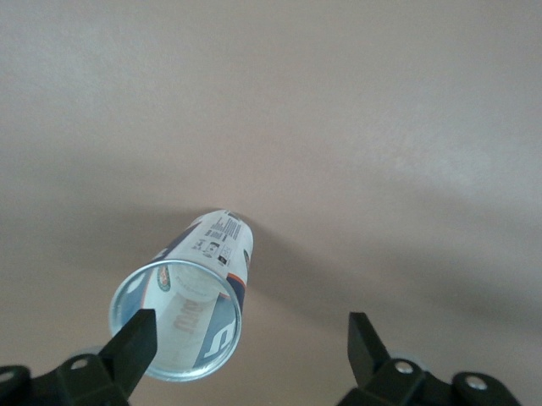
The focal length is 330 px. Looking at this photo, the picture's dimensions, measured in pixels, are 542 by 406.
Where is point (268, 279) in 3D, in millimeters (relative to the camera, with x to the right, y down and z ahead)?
(-7, 89, 400)

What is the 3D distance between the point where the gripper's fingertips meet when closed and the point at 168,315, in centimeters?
10.1

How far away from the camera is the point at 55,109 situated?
0.366 metres

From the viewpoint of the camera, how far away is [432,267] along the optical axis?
403 millimetres

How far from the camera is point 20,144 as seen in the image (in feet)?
1.216

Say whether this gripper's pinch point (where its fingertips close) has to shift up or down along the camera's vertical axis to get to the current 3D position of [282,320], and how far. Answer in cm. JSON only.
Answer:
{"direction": "down", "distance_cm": 8.0}

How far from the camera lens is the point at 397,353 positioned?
0.418 metres

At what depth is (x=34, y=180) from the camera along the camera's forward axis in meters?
0.377

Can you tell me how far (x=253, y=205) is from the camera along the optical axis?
0.387 m

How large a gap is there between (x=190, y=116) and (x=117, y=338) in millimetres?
292

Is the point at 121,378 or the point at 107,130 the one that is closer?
the point at 121,378

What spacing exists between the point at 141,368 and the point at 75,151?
321 millimetres

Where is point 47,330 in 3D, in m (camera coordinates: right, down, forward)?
(-0.280, 0.153, 0.401)

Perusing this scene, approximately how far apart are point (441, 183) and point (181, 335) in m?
0.331

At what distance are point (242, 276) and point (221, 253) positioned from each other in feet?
0.072

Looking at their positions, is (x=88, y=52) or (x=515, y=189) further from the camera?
(x=515, y=189)

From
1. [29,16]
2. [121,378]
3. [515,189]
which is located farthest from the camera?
[515,189]

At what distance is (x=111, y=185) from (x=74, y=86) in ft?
0.381

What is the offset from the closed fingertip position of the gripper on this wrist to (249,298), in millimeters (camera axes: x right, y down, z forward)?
(-19, 50, 238)

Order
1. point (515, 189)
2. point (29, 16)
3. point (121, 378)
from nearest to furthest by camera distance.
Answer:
point (121, 378), point (29, 16), point (515, 189)

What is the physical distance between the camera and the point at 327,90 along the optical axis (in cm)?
37.1

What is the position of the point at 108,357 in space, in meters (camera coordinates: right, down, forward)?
(-0.059, 0.054, 0.116)

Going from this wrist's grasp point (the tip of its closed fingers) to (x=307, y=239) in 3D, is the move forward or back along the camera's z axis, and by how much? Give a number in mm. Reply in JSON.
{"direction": "forward", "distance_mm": 230}

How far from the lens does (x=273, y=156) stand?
37.9 centimetres

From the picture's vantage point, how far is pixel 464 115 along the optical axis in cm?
37.8

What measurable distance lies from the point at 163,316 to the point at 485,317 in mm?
397
